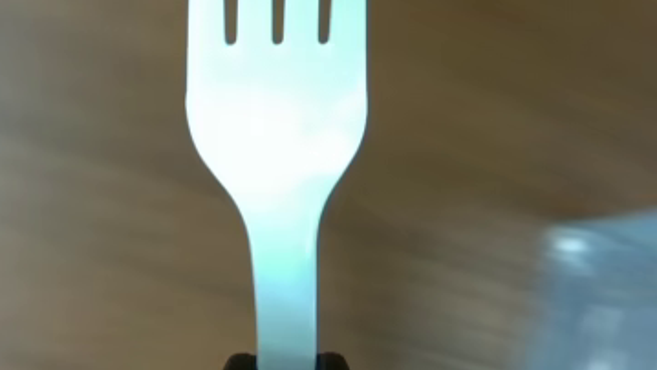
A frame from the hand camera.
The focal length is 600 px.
What is the distance between the camera and the spot at (361, 270)? A rough figure will do. Write numbers in words.
Answer:
two hundred eighty-eight millimetres
What depth would a depth sensor at the camera report for the spot at (136, 207)? A rough figure will do. Write numbers in words.
Answer:
two hundred fifty-six millimetres
depth of the spot at (194, 282)
A rough figure will do. Write numbers in words.
Answer:
two hundred sixty-one millimetres
Which is nearer to us in this shot, the spot at (140, 147) or the spot at (438, 264)?
Answer:
the spot at (140, 147)
